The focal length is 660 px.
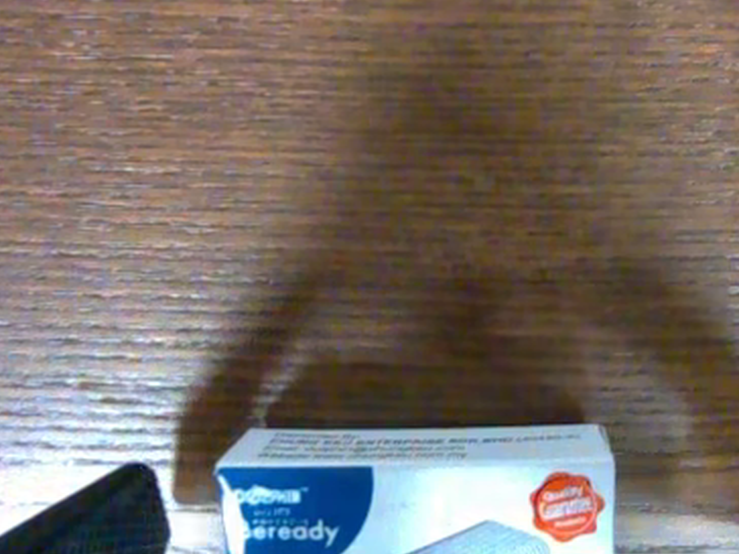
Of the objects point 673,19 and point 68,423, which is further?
point 68,423

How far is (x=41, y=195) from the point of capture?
105mm

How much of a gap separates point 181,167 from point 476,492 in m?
0.061

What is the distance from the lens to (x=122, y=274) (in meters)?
0.105

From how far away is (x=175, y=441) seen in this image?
0.108m

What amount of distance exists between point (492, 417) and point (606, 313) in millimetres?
23

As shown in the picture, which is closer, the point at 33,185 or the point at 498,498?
the point at 498,498

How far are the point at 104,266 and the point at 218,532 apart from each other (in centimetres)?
4.5

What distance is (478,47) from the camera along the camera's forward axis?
8.8 centimetres

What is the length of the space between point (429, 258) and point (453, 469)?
0.030 m

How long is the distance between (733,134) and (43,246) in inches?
4.00

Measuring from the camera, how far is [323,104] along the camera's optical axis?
9.4 cm

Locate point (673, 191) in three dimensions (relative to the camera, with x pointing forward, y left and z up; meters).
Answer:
(0.087, -0.042, 0.012)

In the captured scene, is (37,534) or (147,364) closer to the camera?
(37,534)

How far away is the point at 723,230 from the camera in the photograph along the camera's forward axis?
87mm

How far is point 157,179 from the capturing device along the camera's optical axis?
101 mm

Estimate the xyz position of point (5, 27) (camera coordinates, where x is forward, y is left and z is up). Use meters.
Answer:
(0.101, 0.051, 0.036)

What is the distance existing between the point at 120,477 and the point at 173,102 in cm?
5.2

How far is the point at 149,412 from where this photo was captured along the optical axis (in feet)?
0.355

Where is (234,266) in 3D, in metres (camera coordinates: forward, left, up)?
(0.101, 0.019, 0.002)

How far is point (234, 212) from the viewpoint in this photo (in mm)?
100
